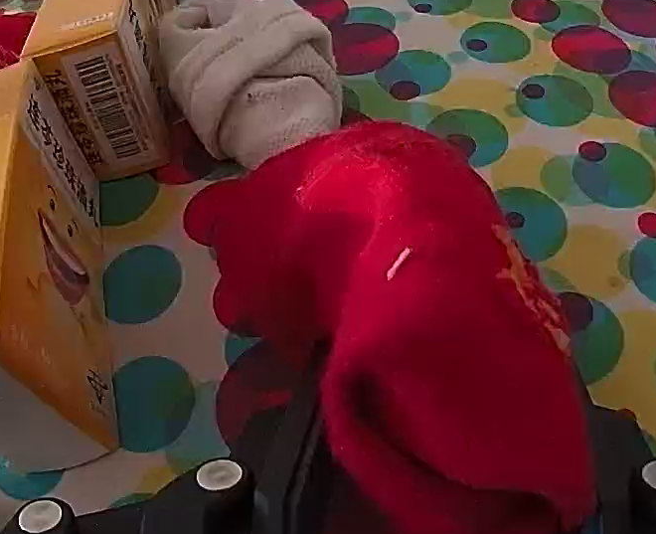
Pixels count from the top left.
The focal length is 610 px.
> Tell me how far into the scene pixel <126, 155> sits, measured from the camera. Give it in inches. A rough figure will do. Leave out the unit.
7
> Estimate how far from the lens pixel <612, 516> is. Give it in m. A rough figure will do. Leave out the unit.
0.07
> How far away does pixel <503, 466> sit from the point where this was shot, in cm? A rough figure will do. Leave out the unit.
7
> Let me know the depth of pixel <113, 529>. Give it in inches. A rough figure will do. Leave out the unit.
3
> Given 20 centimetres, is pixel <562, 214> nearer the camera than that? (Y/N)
Y
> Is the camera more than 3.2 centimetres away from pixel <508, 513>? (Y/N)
Y
